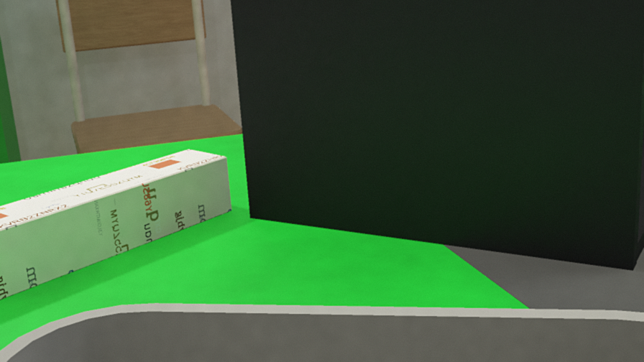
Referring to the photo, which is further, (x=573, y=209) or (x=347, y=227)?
(x=347, y=227)

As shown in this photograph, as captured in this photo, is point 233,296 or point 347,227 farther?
point 347,227

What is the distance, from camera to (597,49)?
45.7cm

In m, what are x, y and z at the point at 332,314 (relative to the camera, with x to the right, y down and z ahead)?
(0.003, 0.042, 0.270)

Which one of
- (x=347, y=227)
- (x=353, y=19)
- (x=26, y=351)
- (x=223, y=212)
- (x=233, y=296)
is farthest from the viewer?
(x=223, y=212)

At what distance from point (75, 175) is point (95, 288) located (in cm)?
25.6

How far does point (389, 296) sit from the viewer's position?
469mm

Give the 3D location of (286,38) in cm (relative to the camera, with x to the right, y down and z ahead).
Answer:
(-2.3, -9.1, 54.9)

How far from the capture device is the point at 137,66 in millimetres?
2848

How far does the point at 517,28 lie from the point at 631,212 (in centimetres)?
11.9

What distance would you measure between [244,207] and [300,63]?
131mm

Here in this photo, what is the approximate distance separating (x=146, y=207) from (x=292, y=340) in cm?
30.9

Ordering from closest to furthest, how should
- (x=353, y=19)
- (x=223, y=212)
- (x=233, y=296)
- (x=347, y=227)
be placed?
1. (x=233, y=296)
2. (x=353, y=19)
3. (x=347, y=227)
4. (x=223, y=212)

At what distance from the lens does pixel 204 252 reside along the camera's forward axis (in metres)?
0.549

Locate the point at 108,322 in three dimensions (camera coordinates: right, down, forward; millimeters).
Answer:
(-69, 46, 280)

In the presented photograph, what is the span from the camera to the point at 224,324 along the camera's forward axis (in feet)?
0.911

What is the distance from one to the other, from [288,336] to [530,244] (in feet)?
0.879

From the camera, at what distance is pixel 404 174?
535 mm

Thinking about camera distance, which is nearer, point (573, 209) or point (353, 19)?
point (573, 209)

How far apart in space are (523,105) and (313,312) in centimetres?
25.7

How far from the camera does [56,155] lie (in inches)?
111.78

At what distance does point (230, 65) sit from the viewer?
2946mm

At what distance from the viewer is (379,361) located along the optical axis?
0.273 metres
